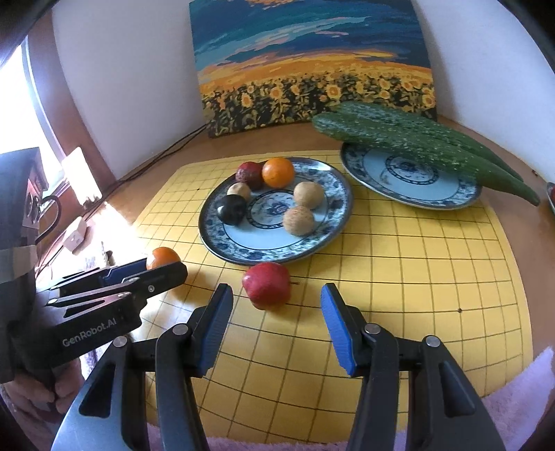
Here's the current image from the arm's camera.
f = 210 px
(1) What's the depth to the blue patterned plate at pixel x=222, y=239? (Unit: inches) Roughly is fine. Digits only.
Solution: 7
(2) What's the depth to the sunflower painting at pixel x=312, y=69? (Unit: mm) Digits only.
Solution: 291
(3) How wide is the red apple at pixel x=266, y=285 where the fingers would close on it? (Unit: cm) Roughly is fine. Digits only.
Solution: 3
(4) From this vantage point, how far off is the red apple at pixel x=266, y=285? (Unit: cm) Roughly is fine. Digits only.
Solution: 12
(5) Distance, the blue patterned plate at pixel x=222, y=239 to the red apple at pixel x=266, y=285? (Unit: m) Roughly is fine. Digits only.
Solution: 0.07
